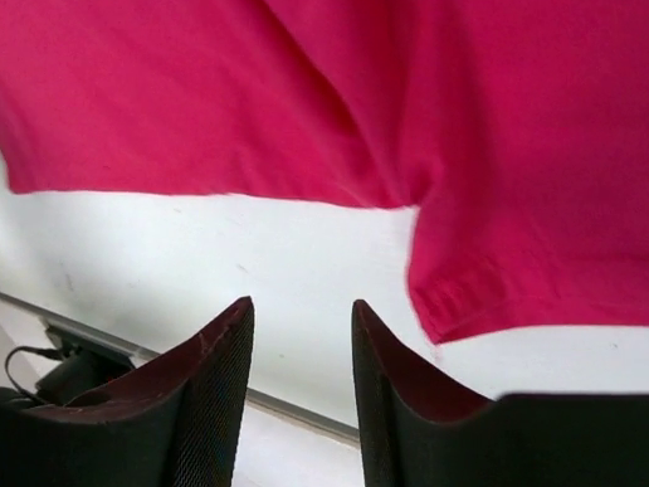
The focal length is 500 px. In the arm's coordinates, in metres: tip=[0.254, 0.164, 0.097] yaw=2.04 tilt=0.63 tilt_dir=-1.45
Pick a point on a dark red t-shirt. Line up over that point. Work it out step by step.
Dark red t-shirt: at (517, 91)
Going straight down, the gripper lands at: (412, 198)
Gap right in the image ~ 0.028 m
Gap up in the image ~ 0.047 m
Image right, in the arm's axes = (cos(yaw), sin(yaw)) = (cos(2.04), sin(2.04)) = (-0.452, 0.892)
Image up, in the arm's axes = (-sin(yaw), cos(yaw)) = (-0.892, -0.452)
Move = gap right * image right + gap up * image up = 0.028 * (-0.452, 0.892) + 0.047 * (-0.892, -0.452) = (-0.055, 0.004) m
Goal = tip + move = (0.254, 0.164) + (-0.055, 0.004) = (0.199, 0.168) m
Length of the move = sqrt((-0.055)**2 + 0.004**2) = 0.055 m
Lined up before the move (within 0.02 m)? 0.055 >= 0.02, so no
